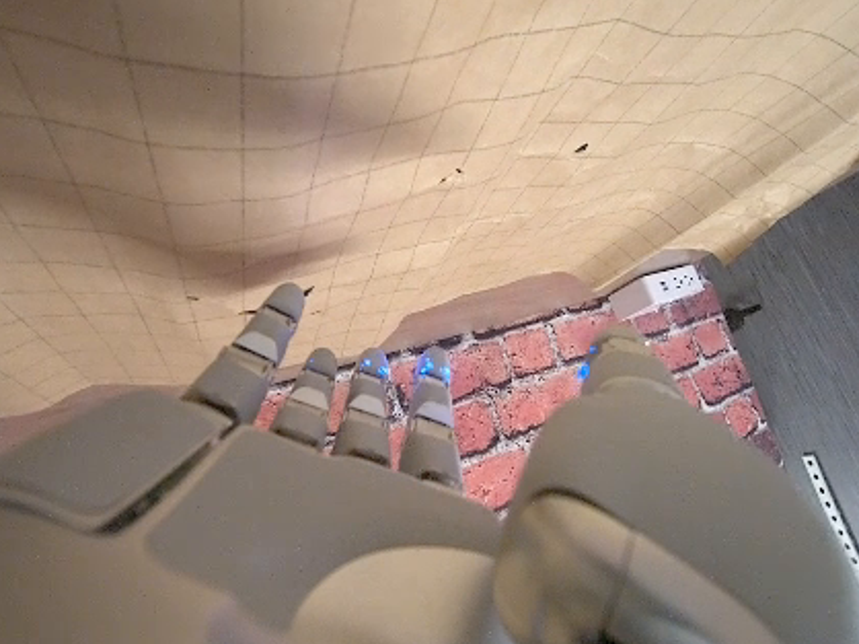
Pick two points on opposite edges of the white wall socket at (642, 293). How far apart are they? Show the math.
Physical span: about 16.0 cm
Opposite edges: (611, 304), (699, 275)
Span in pixels = sqrt((699 - 611)^2 + (304 - 275)^2) = 93 px
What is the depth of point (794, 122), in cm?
29.0
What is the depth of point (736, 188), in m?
0.34
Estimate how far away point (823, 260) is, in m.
1.50
